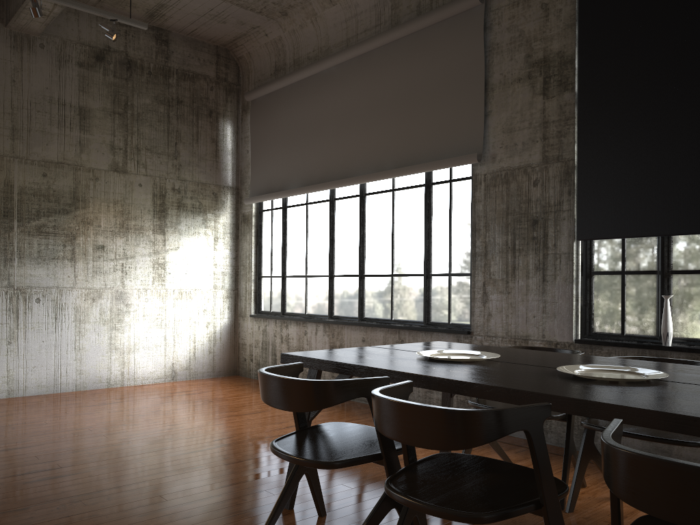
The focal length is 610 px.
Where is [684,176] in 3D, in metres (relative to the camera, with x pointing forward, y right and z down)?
(4.81, 2.66, -0.84)

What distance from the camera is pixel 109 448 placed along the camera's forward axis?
535 centimetres

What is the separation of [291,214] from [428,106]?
294cm

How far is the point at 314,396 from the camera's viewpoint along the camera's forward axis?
2943 millimetres

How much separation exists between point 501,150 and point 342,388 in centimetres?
395

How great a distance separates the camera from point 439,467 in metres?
2.88

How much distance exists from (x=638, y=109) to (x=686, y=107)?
1.26ft

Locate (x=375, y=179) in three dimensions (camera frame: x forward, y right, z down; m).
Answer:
(7.25, 0.31, -1.23)

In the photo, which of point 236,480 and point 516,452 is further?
point 516,452

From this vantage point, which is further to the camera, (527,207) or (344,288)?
(344,288)

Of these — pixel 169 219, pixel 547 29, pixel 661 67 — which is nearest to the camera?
pixel 661 67

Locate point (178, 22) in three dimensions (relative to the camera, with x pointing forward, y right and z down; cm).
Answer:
(881, -249, -377)

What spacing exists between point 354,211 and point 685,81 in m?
4.10

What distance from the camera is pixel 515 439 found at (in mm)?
5804

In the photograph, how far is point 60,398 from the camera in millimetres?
7676

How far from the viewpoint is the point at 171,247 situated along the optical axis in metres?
9.09

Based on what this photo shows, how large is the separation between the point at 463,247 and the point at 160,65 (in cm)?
550

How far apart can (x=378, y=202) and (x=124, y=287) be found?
387 cm

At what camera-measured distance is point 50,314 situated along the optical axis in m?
7.97

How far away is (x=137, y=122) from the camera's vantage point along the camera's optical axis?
28.7 ft

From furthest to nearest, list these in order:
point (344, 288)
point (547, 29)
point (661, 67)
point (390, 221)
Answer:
1. point (344, 288)
2. point (390, 221)
3. point (547, 29)
4. point (661, 67)

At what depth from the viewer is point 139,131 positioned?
8766 mm

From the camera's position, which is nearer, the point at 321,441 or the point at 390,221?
the point at 321,441
